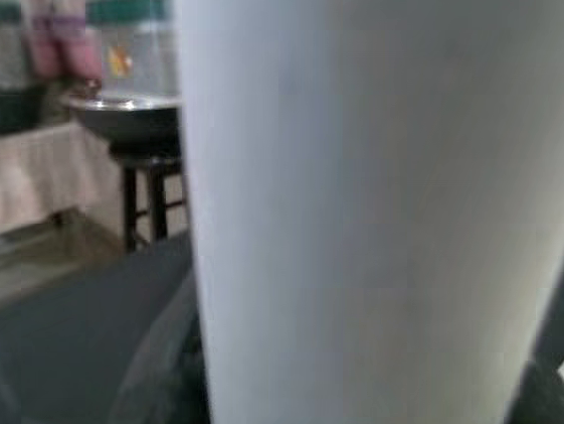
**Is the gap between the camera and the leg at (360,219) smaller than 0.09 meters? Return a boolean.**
True

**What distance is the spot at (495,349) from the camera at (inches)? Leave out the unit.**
2

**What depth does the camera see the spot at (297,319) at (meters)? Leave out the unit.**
0.05

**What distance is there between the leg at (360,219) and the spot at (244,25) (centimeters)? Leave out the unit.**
2

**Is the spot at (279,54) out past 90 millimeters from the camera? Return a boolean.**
False

